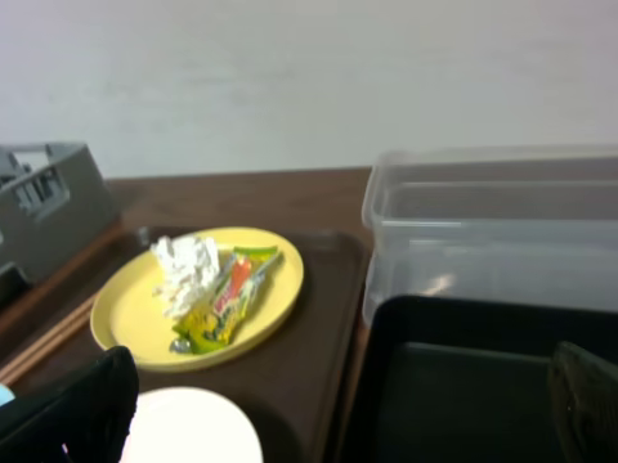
In the actual world, the wrapper located at x=228, y=302 is how far from the tub located at x=569, y=232?
a. 10.8 inches
b. 5.2 inches
a. 10.8 inches
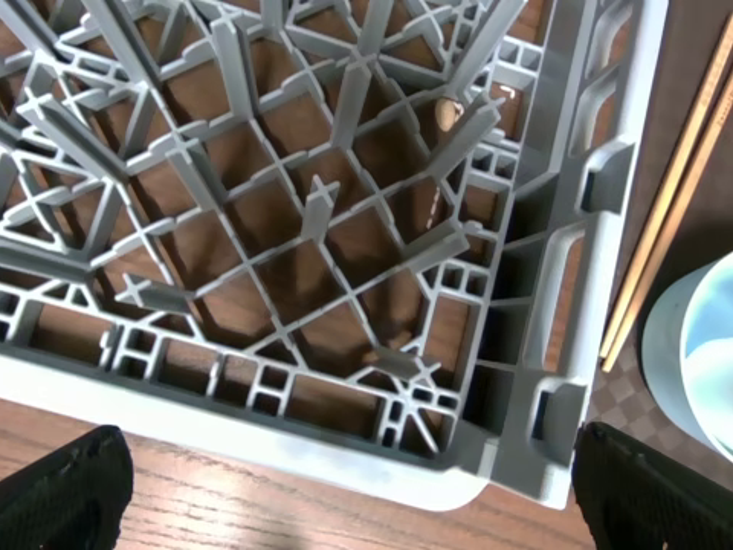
In the actual world, the spot at pixel x=625, y=119 is how far from the grey rack located at x=316, y=229?
a. 5.5 inches
b. 2.9 inches
a. 5.5 inches
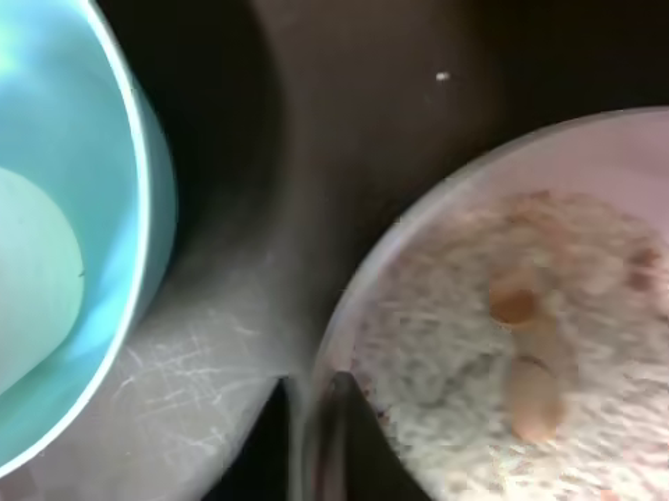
In the actual world, the white bowl located at x=535, y=279 is how far from the light blue bowl located at x=110, y=209?
a. 21.2 inches
b. 9.8 inches
c. 4.5 inches
d. 46.0 inches
c. 4.5 inches
